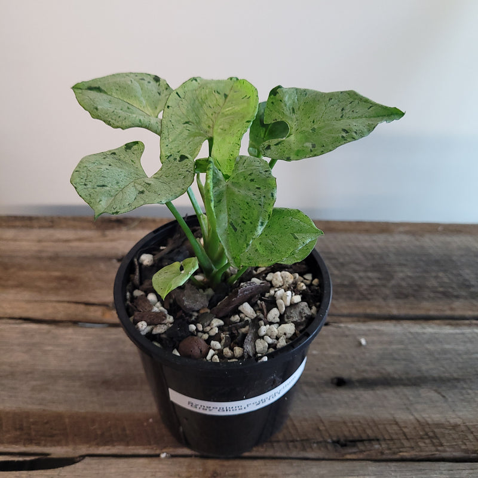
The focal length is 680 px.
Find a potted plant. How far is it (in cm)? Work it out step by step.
Pixel: (223, 255)
Endpoints: (211, 82), (226, 455)
Apparent size = √((226 − 211)² + (455 − 82)²) = 373 px
Physical size ≈ 22.5 cm
Distance = focal length × physical size / apparent size = 680 × 22.5 / 373 = 41.0 cm
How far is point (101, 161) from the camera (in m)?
0.36
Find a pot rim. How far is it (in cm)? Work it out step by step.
Pixel: (210, 364)
Endpoints: (115, 302), (319, 328)
Apparent size = √((319 − 115)² + (328 − 302)²) = 206 px
Physical size ≈ 12.6 cm
Distance = focal length × physical size / apparent size = 680 × 12.6 / 206 = 41.6 cm
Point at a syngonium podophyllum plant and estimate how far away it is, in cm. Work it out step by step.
Pixel: (224, 166)
Endpoints: (78, 164), (398, 118)
Apparent size = √((398 − 78)² + (164 − 118)²) = 323 px
Physical size ≈ 17.8 cm
Distance = focal length × physical size / apparent size = 680 × 17.8 / 323 = 37.5 cm
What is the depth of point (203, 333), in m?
0.44
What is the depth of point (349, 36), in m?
0.54
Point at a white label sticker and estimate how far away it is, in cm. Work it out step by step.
Pixel: (239, 403)
Endpoints: (176, 404), (298, 379)
Apparent size = √((298 − 176)² + (404 − 379)²) = 125 px
Physical size ≈ 8.0 cm
Distance = focal length × physical size / apparent size = 680 × 8.0 / 125 = 43.5 cm
